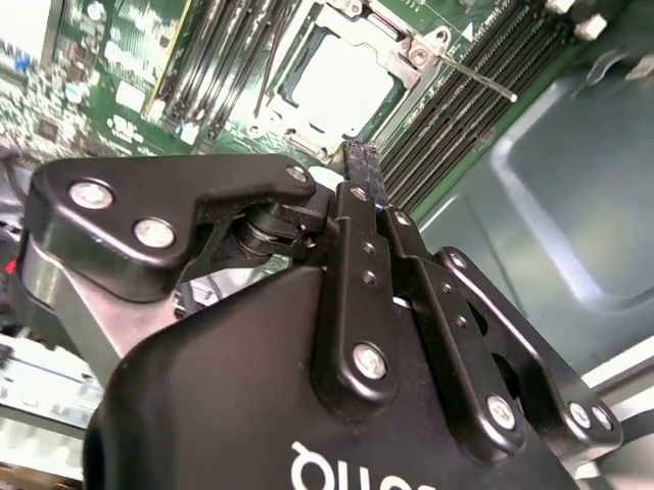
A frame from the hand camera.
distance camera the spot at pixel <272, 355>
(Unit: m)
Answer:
0.069 meters
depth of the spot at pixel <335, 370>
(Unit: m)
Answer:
0.064 meters
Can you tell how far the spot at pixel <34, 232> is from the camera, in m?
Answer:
0.070 meters
